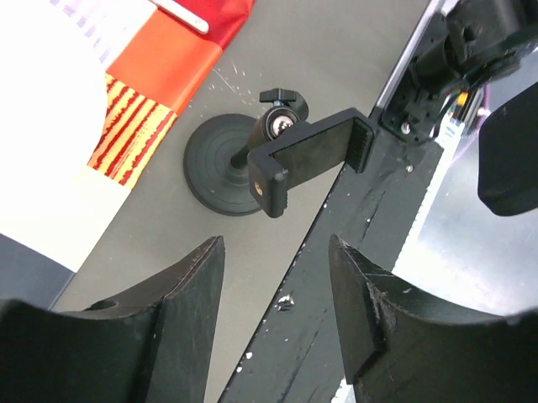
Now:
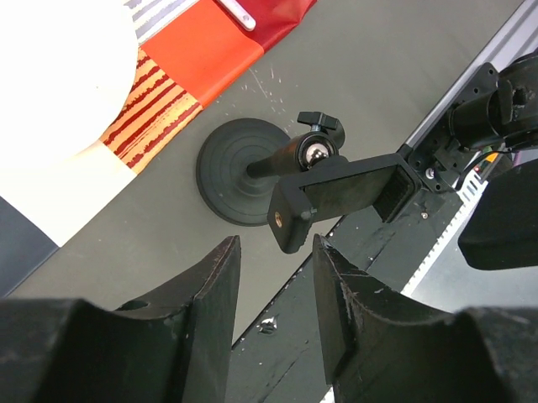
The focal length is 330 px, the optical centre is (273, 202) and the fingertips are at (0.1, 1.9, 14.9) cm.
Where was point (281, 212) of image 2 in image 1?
[258, 180]
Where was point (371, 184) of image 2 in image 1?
[335, 140]
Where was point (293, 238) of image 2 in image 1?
[275, 201]
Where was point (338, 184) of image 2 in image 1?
[303, 145]
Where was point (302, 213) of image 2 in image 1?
[275, 175]
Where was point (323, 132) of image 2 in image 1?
[285, 105]
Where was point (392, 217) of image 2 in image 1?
[362, 166]
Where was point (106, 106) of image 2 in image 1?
[87, 132]
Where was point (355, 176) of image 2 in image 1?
[317, 135]
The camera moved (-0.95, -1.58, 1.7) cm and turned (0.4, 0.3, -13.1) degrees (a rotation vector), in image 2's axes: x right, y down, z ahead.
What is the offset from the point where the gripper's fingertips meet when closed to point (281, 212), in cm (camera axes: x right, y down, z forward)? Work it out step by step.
Same point in image 1: (258, 180)
Lens distortion: small
Without the rotation = (258, 180) rotated by (-0.4, -0.3, 13.1) degrees = (261, 179)
Shift in y = 179 − 212 = -33 px
Pixels from centre = 179 − 202 = -23 px
Depth = (focal length × move down − pixels from centre × move ahead) ÷ shift = (330 × (-1.58) − (-23) × 1.7) ÷ (-33) = (-521.4 − (-39.1)) ÷ (-33) = -482.3 ÷ (-33) = 14.6 cm
Right of the camera = (x − centre x) × depth ÷ focal length = (281 − 273) × 14.6 ÷ 330 = 0.4 cm
Down from the camera = (y − centre y) × depth ÷ focal length = (212 − 202) × 14.6 ÷ 330 = 0.4 cm
Offset = (right, down, depth) − fingertips = (0.4, 0.4, 14.6) − (0.1, 1.9, 14.9) = (0.3, -1.5, -0.3) cm
Between the fingers? maybe
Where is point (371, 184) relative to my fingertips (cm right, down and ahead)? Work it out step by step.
Same point in image 1: (335, 140)
Lens distortion: small
Without the rotation = (335, 140) rotated by (-0.4, -0.3, 13.1) degrees = (345, 158)
Shift in x = 345 − 371 = -26 px
Pixels from centre = 345 − 273 = 72 px
Depth = (focal length × move right − pixels from centre × move ahead) ÷ shift = (330 × (-0.95) − 72 × 1.7) ÷ (-26) = (-313.5 − 122.4) ÷ (-26) = -435.9 ÷ (-26) = 16.8 cm
Right of the camera = (x − centre x) × depth ÷ focal length = (371 − 273) × 16.8 ÷ 330 = 5.0 cm
Down from the camera = (y − centre y) × depth ÷ focal length = (184 − 202) × 16.8 ÷ 330 = -0.9 cm
Offset = (right, down, depth) − fingertips = (5.0, -0.9, 16.8) − (0.1, 1.9, 14.9) = (4.9, -2.8, 1.9) cm
Between the fingers? no
